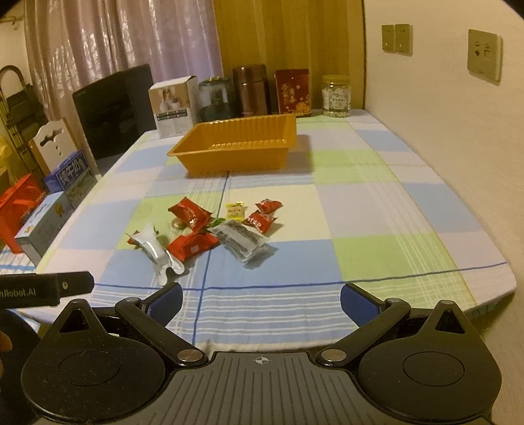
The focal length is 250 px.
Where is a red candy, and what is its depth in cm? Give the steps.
Position in the image: (266, 205)
Opposite edges: (259, 210), (277, 200)
Apparent size = sqrt((277 - 259)^2 + (210 - 200)^2) = 21 px
Physical size: about 3.3 cm
Distance from the camera = focal length * physical size / apparent size = 250 * 3.3 / 21 = 39.3 cm
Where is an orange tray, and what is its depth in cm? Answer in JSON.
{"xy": [264, 131], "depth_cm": 61.4}
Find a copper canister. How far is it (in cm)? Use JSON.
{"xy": [250, 78], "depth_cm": 66.2}
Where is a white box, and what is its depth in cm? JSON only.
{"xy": [173, 99], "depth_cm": 66.0}
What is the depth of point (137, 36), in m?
1.160
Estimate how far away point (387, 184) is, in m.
0.427
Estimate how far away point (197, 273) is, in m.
0.317
